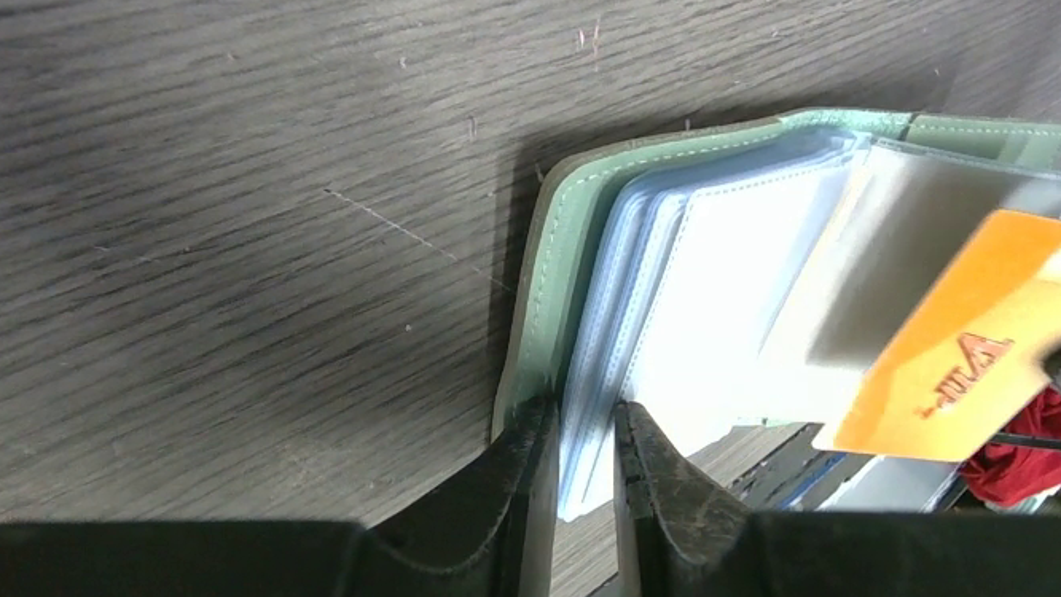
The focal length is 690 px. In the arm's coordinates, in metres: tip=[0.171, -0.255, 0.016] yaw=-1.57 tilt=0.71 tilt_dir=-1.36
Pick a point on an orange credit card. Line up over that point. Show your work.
Orange credit card: at (1044, 279)
Spot straight below the gripper: (579, 405)
Error right in the image ≈ 0.101 m
Error up in the image ≈ 0.014 m
Image right, in the arm's axes = (cos(yaw), sin(yaw)) = (cos(-1.57), sin(-1.57)) = (0.001, -1.000)
Image up, in the arm's axes = (-sin(yaw), cos(yaw)) = (1.000, 0.001)
Move = error right * image right + error up * image up = 0.101 * (0.001, -1.000) + 0.014 * (1.000, 0.001) = (0.014, -0.101) m
New position = tip + move = (0.171, -0.255) + (0.014, -0.101) = (0.185, -0.356) m
Length of the move = sqrt(0.014^2 + (-0.101)^2) = 0.102 m
Already lined up (within 0.02 m)? 0.102 >= 0.02, so no
